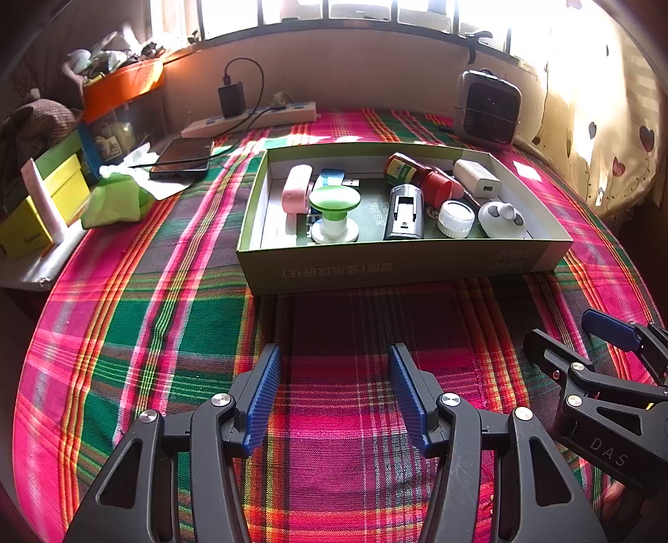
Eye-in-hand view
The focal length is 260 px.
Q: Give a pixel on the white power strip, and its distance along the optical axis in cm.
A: (x=291, y=115), 37.2 cm
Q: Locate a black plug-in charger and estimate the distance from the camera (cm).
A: (x=232, y=97), 35.1 cm
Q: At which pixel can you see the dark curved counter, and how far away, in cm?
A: I can't answer that: there isn't a dark curved counter in the photo.
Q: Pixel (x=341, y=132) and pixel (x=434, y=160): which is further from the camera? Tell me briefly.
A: Pixel (x=341, y=132), it's more distant.
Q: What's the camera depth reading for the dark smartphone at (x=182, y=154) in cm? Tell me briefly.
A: Maybe 27.1 cm.
